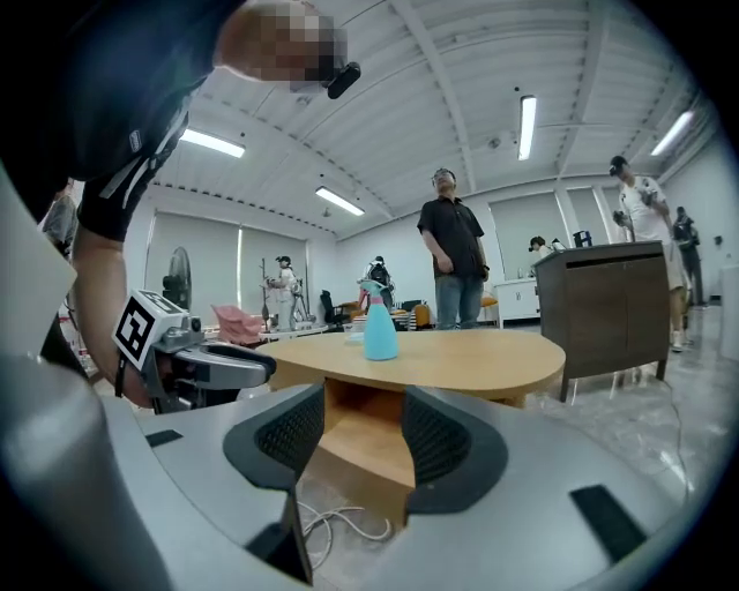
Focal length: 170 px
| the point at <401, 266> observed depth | 3.86 m |
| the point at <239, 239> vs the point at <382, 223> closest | The point at <239, 239> |
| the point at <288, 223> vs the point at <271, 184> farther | The point at <288, 223> |
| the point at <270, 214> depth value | 3.25 m |
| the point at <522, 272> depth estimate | 2.50 m |
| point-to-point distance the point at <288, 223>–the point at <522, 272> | 4.85 m |
